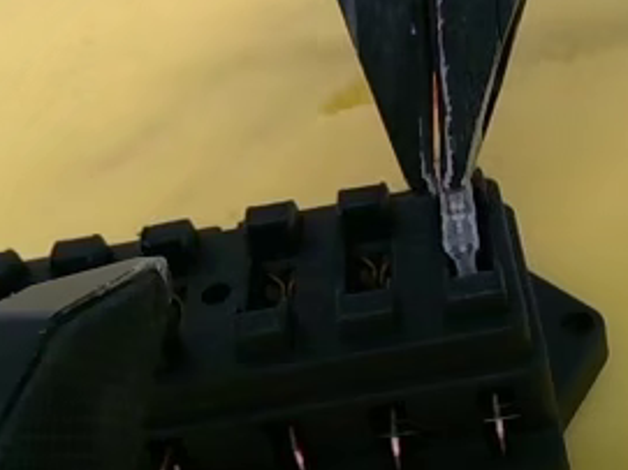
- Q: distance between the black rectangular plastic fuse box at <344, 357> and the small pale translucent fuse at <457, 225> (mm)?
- 23 mm
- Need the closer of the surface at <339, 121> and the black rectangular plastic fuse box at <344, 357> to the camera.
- the black rectangular plastic fuse box at <344, 357>
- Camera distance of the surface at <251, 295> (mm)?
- 133 mm
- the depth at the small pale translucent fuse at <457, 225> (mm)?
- 121 mm
